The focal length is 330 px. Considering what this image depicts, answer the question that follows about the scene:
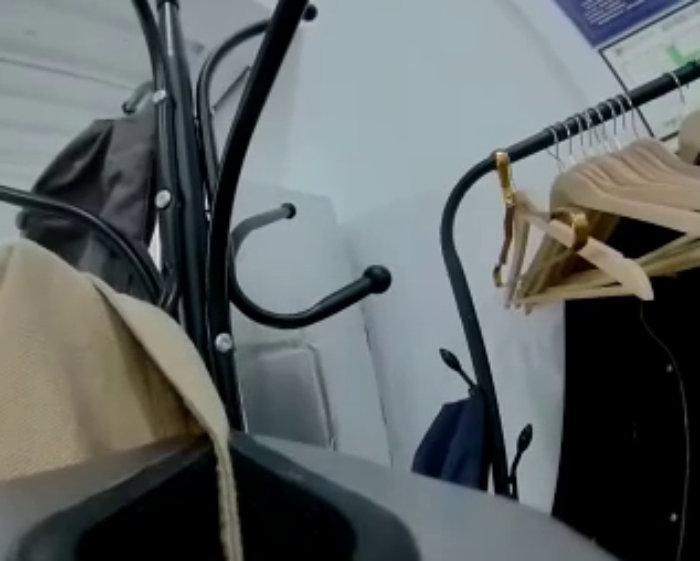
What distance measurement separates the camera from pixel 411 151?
805mm

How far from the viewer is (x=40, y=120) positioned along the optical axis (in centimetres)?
103.0

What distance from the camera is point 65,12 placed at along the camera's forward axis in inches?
26.63

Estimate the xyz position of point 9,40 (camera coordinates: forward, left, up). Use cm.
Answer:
(63.2, 117.6, 94.1)

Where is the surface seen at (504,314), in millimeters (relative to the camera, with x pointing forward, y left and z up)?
(685, -308, -67)

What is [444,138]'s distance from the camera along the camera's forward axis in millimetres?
761

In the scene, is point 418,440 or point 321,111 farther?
point 321,111

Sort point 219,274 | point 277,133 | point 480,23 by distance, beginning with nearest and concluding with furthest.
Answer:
point 219,274
point 480,23
point 277,133

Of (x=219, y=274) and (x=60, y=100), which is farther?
(x=60, y=100)

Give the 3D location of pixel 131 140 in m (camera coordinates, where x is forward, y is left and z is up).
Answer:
(0.219, 0.172, 0.119)

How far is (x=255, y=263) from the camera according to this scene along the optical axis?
1.882 ft

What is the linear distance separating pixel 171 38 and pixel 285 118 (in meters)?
0.883

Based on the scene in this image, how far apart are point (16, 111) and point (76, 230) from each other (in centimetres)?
161.3

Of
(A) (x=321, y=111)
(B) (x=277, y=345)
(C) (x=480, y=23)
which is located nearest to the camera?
(B) (x=277, y=345)

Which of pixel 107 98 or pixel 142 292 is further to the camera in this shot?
pixel 107 98

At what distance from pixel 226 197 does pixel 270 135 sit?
40.49 inches

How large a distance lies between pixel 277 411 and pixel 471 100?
2.471 feet

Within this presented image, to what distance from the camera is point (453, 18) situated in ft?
2.391

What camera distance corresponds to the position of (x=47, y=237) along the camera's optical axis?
197 mm

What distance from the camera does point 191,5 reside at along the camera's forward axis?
0.737 m

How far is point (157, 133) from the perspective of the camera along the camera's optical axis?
0.666 ft

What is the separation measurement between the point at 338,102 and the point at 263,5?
1.343 feet

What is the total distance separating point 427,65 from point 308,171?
438mm
